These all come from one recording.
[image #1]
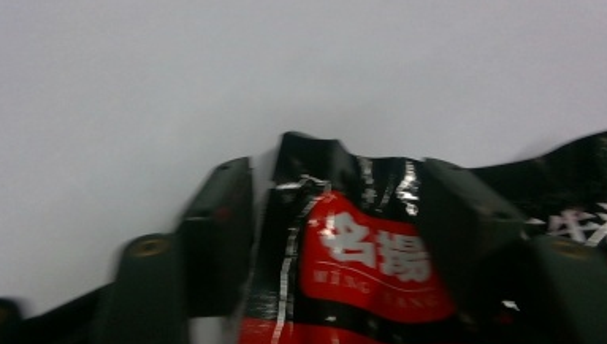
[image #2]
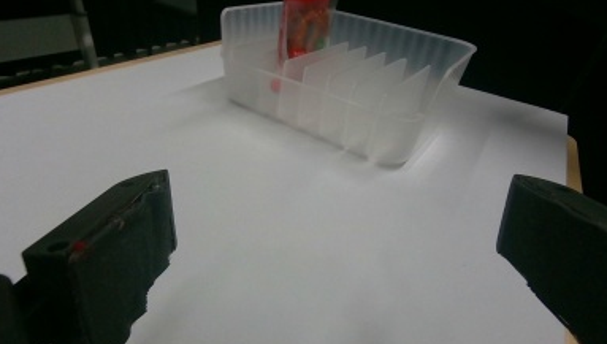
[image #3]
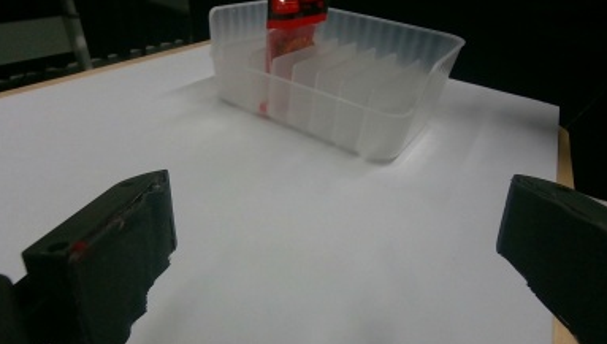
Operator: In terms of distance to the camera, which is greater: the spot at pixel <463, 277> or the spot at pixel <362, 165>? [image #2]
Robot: spot at pixel <362, 165>
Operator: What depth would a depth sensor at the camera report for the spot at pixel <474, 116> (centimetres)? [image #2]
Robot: 43.0
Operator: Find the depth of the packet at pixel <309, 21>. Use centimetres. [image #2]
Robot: 33.7
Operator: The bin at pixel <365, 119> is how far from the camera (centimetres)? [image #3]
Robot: 29.2
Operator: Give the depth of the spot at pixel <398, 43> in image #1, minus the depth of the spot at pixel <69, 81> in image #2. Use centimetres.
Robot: -24.1
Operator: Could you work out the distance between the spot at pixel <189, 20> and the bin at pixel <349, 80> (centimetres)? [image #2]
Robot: 146.3
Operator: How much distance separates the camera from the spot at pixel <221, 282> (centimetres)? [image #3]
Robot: 19.6
